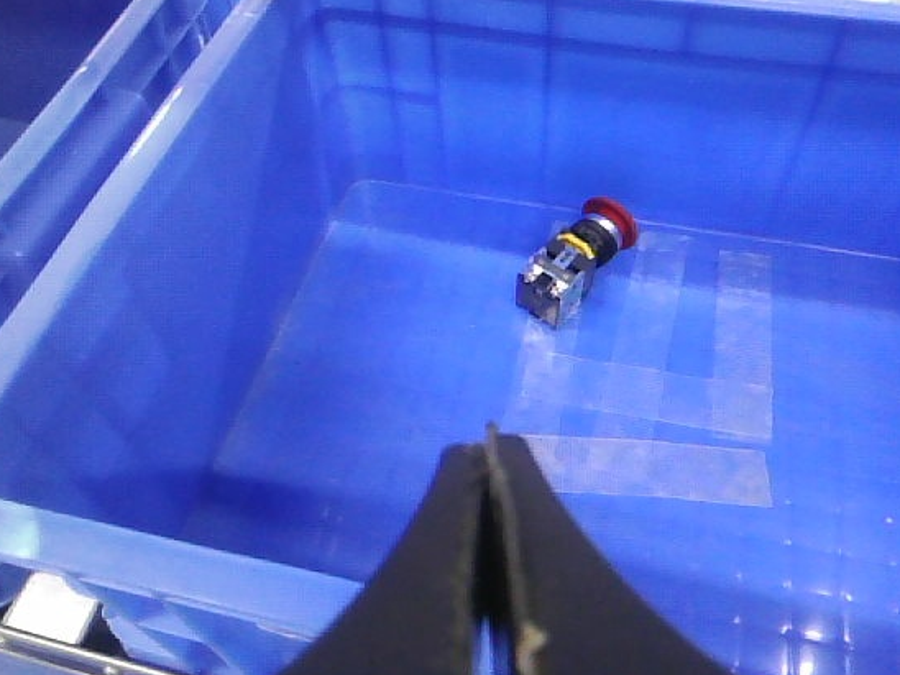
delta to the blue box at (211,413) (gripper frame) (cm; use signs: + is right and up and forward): (-13.3, -13.1, 25.4)
